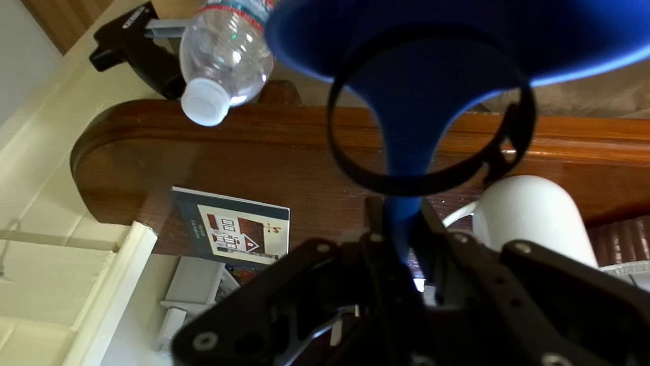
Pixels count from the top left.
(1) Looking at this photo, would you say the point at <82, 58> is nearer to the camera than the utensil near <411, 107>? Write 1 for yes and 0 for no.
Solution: 0
